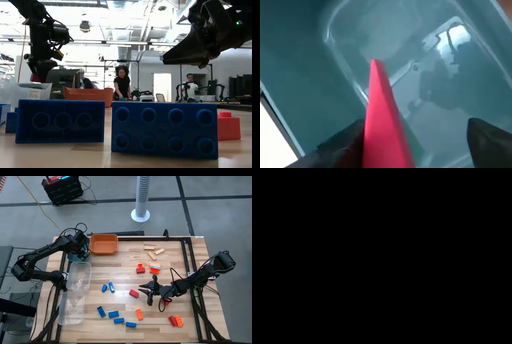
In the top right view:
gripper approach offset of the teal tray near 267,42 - 0.073 m
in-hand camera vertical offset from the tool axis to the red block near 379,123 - 0.013 m up
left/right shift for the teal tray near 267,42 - 0.100 m to the left
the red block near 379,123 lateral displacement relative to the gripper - 0.016 m to the left
